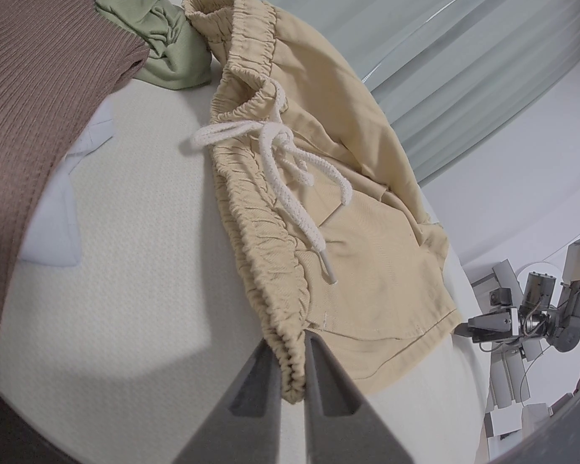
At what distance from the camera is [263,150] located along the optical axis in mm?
102

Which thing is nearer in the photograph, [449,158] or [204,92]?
[204,92]

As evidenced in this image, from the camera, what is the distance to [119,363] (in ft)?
0.160

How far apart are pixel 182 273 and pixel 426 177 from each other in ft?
7.673

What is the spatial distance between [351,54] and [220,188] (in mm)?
1292

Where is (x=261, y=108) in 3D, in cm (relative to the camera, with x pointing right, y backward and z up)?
(-1.6, -11.2, 7.0)

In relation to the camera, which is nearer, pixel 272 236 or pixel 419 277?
pixel 272 236

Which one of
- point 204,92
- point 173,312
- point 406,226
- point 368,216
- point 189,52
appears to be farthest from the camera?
point 406,226

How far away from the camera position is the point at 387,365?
5.20 inches

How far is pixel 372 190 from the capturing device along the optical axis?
0.234 meters

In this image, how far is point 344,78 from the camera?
0.132 metres

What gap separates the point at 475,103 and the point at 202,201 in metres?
2.040

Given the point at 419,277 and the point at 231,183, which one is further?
the point at 419,277

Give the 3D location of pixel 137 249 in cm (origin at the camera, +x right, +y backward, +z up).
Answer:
(-5.5, -6.9, -0.7)

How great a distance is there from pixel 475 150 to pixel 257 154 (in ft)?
7.922

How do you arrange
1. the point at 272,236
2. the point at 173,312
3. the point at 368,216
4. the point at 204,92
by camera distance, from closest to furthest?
the point at 173,312 < the point at 272,236 < the point at 204,92 < the point at 368,216

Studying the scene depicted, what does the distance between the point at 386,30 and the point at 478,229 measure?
1.883m

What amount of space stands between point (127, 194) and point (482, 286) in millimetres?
2821

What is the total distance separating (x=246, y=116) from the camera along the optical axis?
115 millimetres

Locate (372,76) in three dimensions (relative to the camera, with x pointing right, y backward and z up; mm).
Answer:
(491, -1058, 910)

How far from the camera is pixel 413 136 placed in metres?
1.480

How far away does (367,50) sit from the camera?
2.986ft

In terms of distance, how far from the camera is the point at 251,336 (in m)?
0.085
